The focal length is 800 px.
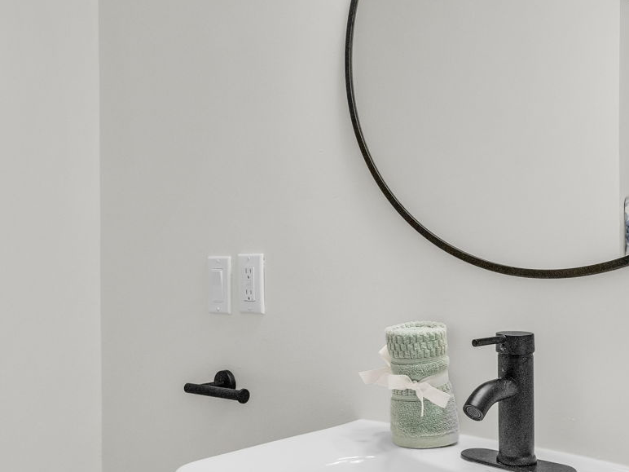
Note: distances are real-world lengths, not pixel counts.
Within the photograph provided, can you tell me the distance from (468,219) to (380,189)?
0.19 metres

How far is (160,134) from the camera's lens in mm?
1773

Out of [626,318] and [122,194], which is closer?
[626,318]

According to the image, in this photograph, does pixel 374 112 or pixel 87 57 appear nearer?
pixel 374 112

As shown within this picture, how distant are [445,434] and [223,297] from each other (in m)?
0.61

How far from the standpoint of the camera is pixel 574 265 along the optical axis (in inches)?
43.5

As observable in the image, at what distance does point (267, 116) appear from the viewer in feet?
5.06

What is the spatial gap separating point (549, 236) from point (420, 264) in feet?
0.75

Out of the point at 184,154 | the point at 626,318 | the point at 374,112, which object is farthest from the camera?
the point at 184,154

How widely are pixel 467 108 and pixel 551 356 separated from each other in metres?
0.40

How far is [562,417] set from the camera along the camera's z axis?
111 centimetres

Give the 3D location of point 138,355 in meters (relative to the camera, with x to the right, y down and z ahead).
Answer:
(-0.40, 0.28, 1.82)

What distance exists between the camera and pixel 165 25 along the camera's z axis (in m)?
1.77

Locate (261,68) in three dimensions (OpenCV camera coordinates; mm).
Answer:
(-101, -321, 1552)

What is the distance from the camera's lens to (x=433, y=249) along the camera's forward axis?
1.27 m

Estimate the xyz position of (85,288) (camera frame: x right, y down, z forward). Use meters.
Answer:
(-0.55, 0.13, 1.92)

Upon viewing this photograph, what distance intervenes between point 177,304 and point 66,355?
35cm

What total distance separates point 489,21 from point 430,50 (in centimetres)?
11

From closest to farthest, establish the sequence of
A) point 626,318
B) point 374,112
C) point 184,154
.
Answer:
point 626,318, point 374,112, point 184,154

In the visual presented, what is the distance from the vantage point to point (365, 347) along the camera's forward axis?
137 cm

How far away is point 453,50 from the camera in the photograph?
1.25 meters

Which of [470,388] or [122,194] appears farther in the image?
[122,194]

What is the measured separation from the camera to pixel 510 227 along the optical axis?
3.85ft
